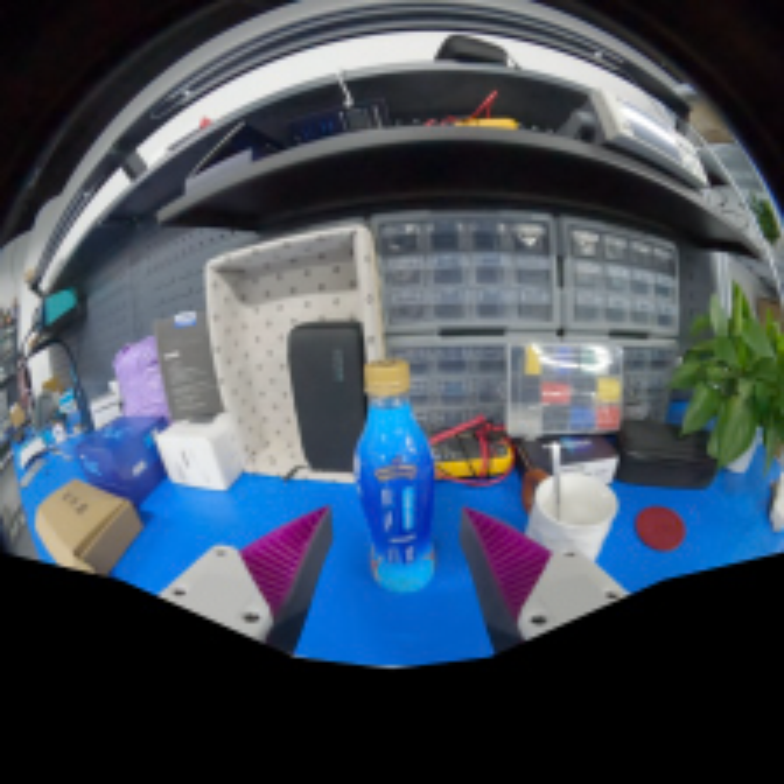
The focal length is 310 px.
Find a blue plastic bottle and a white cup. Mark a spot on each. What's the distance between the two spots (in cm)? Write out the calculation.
Blue plastic bottle: at (400, 488), depth ≈ 20.7 cm
White cup: at (572, 509), depth ≈ 23.1 cm
Gap in the image plane ≈ 16.5 cm
Depth gap = 23.1 − 20.7 = 2.4 cm
Total distance = √(gap in the image plane² + depth gap²) = √(16.5² + 2.4²) = 16.7 cm
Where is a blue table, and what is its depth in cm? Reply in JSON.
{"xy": [393, 621], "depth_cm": 22.7}
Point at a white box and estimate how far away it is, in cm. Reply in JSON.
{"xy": [201, 449], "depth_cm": 41.4}
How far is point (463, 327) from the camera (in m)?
0.466
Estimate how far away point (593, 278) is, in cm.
40.7
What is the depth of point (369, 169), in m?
0.307
